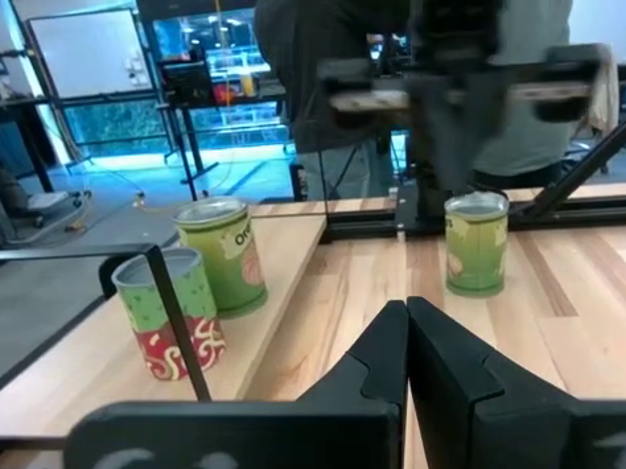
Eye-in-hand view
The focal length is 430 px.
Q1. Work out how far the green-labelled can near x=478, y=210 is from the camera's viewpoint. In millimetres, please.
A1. 450 mm

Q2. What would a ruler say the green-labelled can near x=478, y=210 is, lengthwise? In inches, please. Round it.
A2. 5 in

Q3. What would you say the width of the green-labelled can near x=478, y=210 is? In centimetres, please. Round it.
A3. 6 cm

